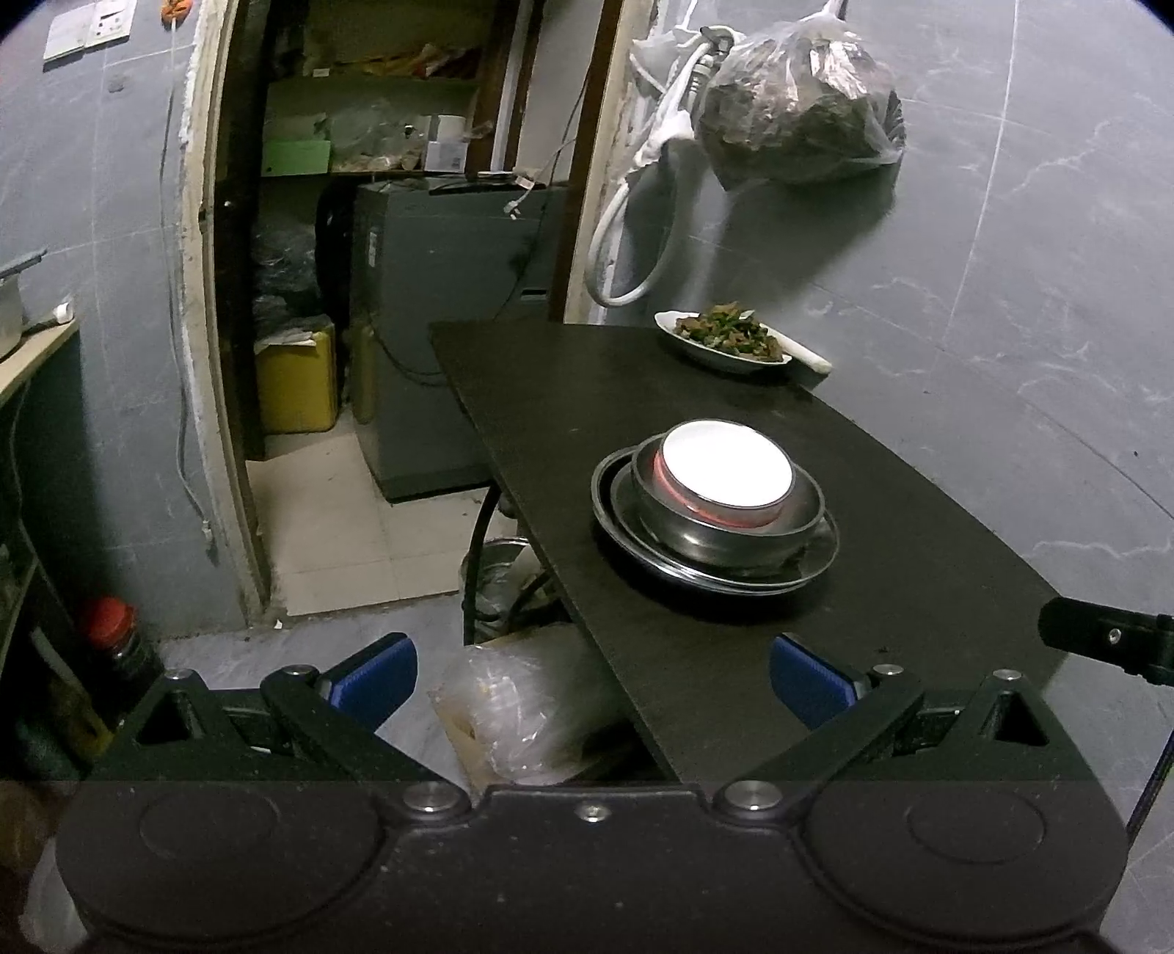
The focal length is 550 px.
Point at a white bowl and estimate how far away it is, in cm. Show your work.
Location: (723, 461)
Edge pixels: (662, 442), (792, 485)
Apparent span = √((792 − 662)² + (485 − 442)²) = 137 px
Actual span ≈ 8.5 cm
Distance from the camera = focal length × actual span / apparent span = 550 × 8.5 / 137 = 34.1 cm
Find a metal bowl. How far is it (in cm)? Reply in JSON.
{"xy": [731, 548], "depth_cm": 30.1}
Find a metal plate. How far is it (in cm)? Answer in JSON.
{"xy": [613, 494], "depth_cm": 35.4}
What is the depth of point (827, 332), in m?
0.68
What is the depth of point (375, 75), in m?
1.41
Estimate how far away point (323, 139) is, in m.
1.48
